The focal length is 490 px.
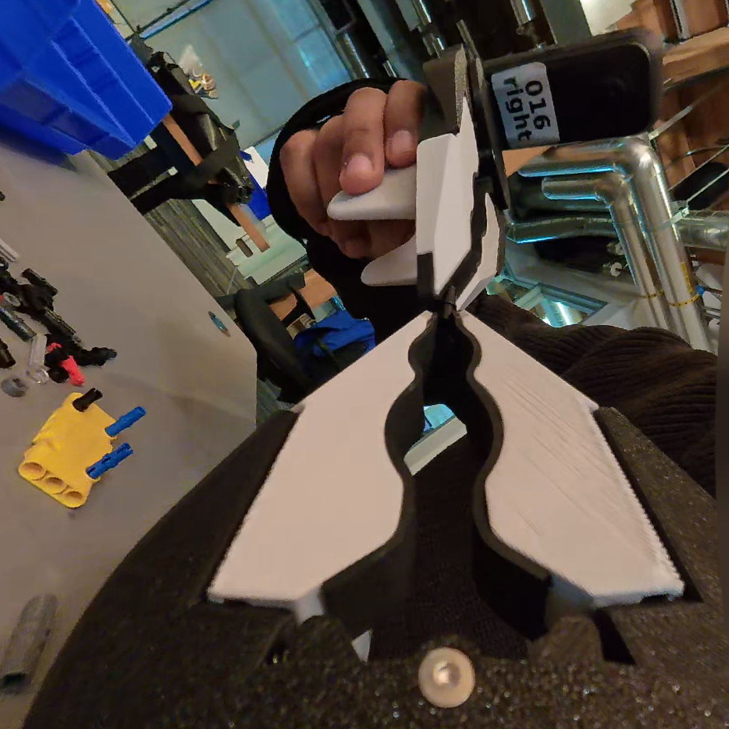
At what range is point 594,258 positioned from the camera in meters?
3.73

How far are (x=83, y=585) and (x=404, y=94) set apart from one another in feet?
0.71

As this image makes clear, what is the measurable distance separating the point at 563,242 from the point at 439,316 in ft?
15.09

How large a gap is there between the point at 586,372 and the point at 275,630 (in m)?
0.35

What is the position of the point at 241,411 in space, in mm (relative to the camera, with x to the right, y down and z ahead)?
(-100, 40, 440)

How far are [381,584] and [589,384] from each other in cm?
32.4

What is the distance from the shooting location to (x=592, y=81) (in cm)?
21.6

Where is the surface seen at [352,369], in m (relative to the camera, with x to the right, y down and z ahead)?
(-0.002, 0.001, 0.110)

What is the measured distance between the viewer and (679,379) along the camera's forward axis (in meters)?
0.31

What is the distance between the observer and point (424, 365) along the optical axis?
0.379 ft

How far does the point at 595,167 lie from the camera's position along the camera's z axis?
2576 mm

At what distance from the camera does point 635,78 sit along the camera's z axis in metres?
0.20

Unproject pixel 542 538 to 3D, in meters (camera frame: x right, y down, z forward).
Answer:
(0.026, 0.025, 0.068)

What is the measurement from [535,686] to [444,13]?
16.427 ft

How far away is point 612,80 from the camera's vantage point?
0.21 meters

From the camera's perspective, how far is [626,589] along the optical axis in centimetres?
5.9

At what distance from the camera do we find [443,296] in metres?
0.15

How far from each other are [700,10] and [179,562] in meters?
3.67
